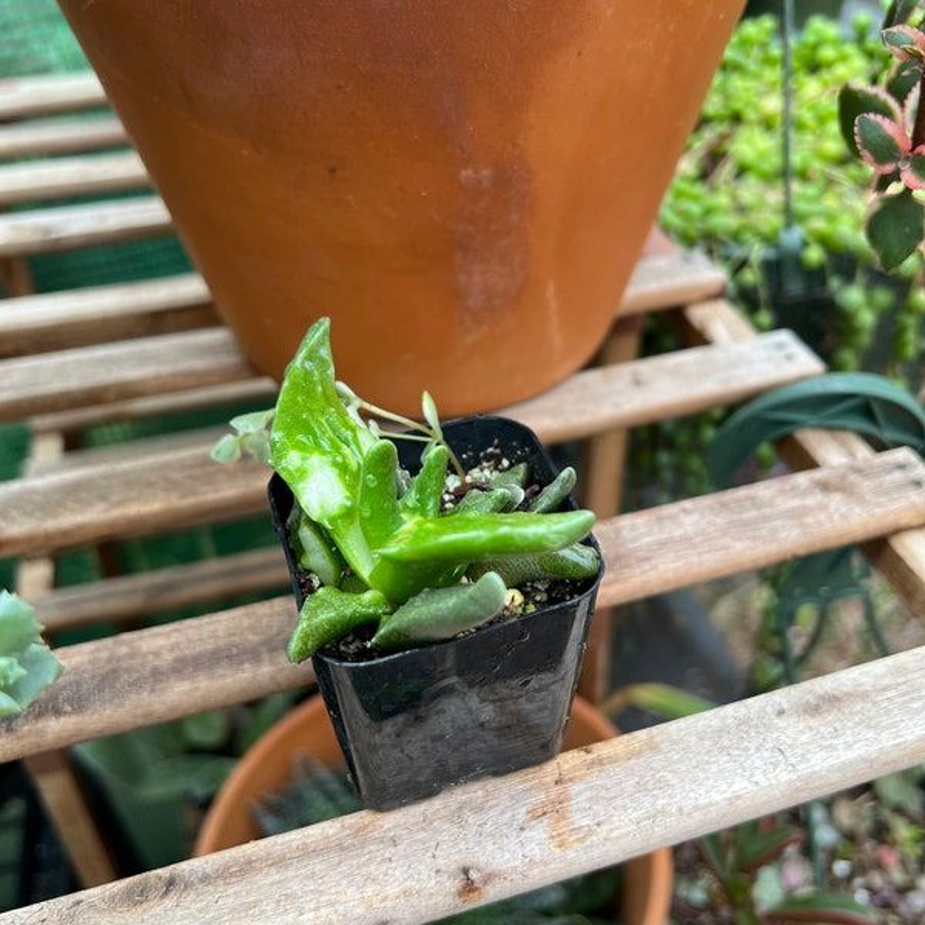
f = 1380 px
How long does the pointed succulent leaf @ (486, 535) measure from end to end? 0.040 m
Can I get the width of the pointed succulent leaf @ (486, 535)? 0.008 m
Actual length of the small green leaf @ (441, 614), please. 0.028 m
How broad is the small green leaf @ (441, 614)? 0.010 m
